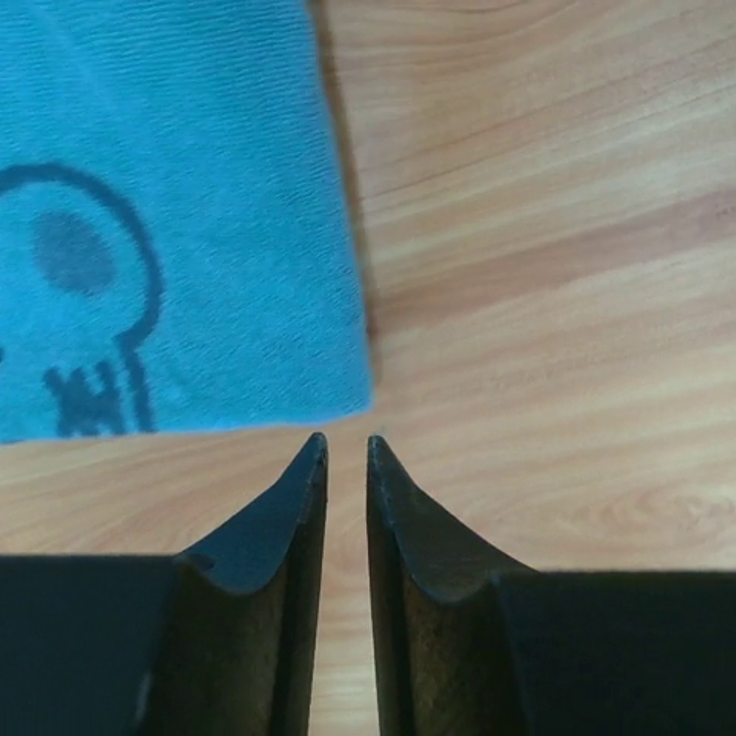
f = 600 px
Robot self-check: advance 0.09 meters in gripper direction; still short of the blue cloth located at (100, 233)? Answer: no
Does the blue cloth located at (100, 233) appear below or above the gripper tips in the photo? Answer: above
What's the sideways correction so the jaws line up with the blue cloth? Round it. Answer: 0.07 meters left
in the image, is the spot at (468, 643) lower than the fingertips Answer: yes
